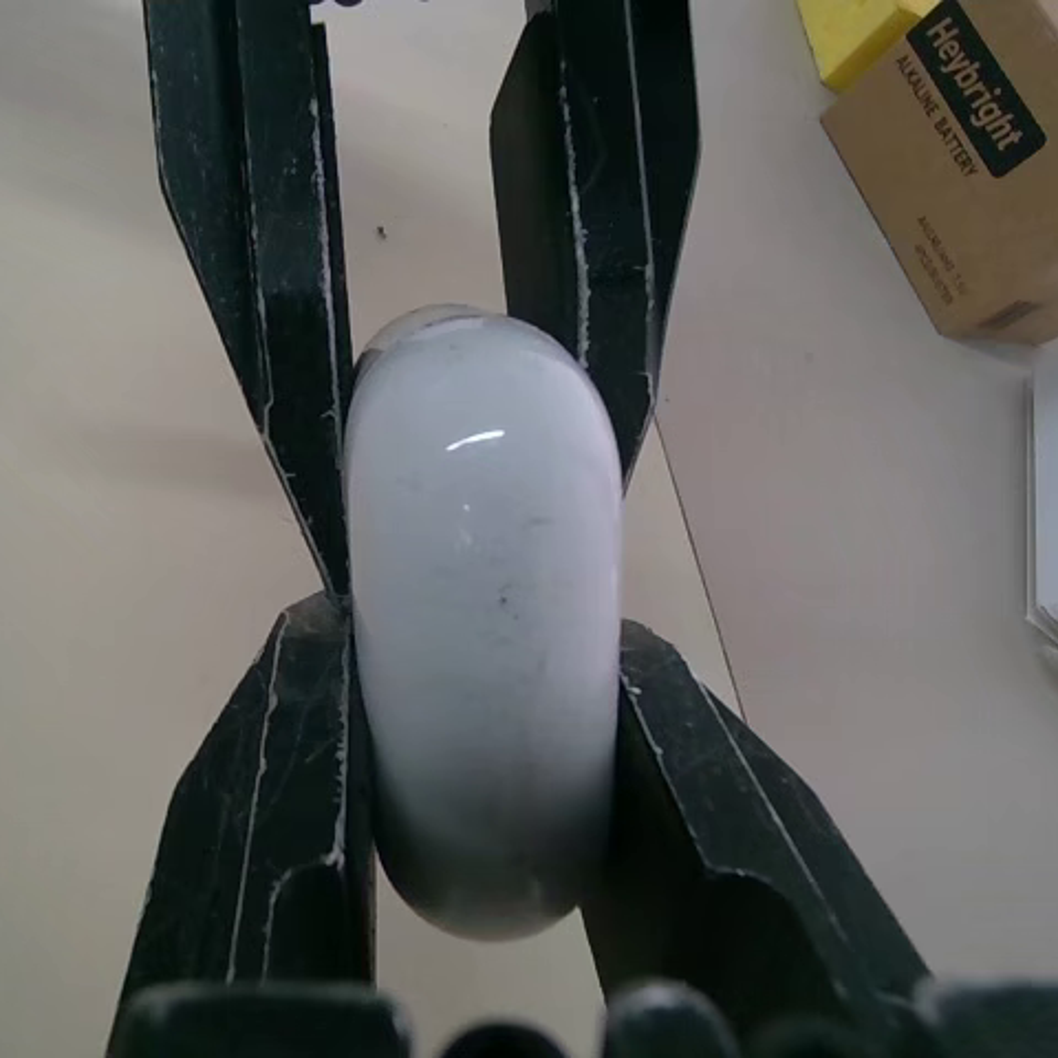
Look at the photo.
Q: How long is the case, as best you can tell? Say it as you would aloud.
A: Five centimetres
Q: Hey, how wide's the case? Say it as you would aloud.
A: Two centimetres
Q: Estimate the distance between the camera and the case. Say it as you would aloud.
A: Six centimetres
